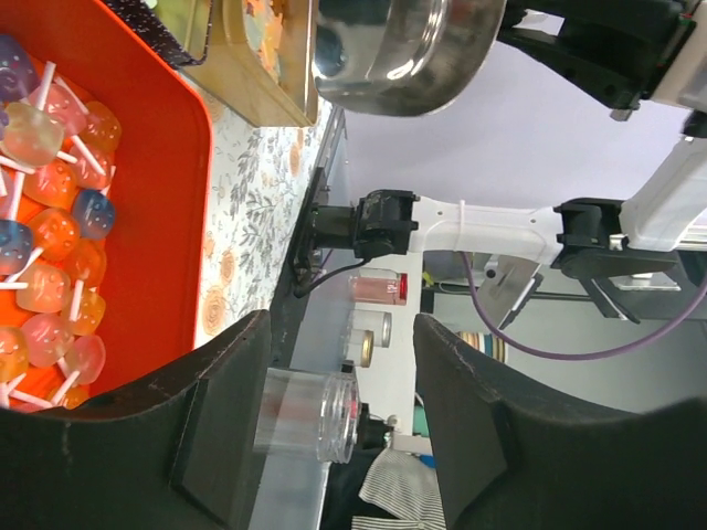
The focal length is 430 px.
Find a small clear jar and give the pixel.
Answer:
(309, 414)

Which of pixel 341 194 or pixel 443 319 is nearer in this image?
pixel 341 194

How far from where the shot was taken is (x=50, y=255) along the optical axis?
0.607 feet

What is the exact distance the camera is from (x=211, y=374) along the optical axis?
90 mm

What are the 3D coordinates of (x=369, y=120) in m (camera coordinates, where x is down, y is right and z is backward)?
(-0.278, 0.046, -0.812)

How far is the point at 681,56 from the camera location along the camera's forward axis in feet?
0.886

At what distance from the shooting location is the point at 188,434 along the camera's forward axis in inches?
2.93

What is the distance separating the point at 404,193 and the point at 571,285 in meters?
3.019

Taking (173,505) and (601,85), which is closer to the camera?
(173,505)

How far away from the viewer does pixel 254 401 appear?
12.4 cm

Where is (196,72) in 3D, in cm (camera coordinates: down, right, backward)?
(-13.3, -10.0, -28.9)

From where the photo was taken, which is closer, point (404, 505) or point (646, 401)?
point (404, 505)

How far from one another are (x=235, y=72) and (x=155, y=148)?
9.9 cm

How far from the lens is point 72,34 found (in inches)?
6.14

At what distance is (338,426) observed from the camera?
0.975 ft

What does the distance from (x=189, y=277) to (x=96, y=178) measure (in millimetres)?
63

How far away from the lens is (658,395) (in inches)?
105.46

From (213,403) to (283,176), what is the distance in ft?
1.457
